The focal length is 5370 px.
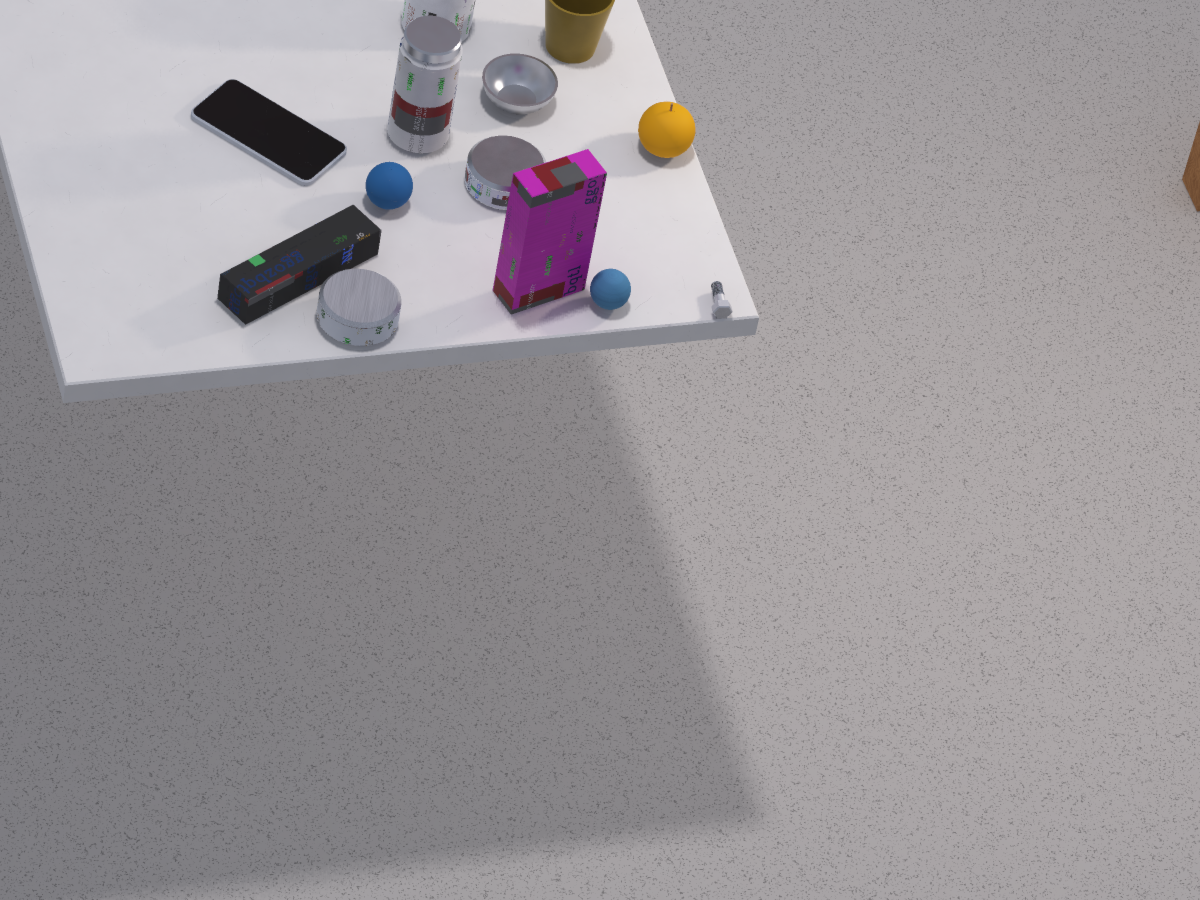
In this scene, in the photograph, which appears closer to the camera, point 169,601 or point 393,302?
point 393,302

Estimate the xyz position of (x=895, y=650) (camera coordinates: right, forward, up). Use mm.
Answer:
(348, 6321, -236)

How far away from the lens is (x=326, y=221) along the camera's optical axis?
18.277 ft

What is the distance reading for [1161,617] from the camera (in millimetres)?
6416

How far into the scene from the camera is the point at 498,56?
5.787 metres

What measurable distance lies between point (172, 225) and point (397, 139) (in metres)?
0.273

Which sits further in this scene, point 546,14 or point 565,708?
point 565,708

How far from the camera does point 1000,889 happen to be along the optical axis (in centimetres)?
609.7

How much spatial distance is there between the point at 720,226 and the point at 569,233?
24.0 cm

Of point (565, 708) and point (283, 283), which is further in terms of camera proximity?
point (565, 708)

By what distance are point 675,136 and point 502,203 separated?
0.207m

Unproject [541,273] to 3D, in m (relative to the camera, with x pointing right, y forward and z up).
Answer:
(-0.060, 5.545, 0.182)

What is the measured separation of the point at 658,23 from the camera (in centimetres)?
700.8

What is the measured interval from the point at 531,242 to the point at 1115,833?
3.780 feet

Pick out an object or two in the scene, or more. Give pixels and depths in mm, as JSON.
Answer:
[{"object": "ball", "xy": [610, 289], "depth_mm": 5562}, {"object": "phone", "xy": [269, 132], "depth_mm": 5691}]

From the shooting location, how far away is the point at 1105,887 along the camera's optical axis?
612.0cm

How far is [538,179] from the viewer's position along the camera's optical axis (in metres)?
5.461

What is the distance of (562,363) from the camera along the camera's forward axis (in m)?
6.565
